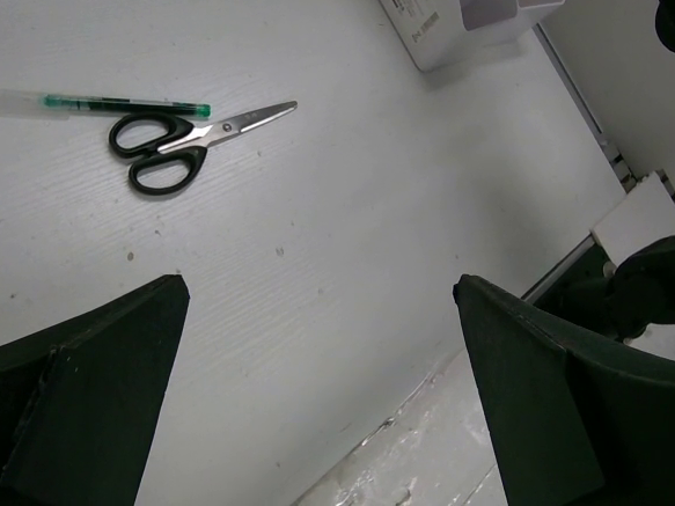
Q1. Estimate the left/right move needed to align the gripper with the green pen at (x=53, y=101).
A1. Estimate: 191 millimeters left.

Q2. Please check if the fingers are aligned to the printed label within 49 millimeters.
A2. no

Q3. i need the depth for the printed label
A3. The printed label sits about 448 millimeters away.

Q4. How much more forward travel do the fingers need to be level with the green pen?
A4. About 186 millimeters.

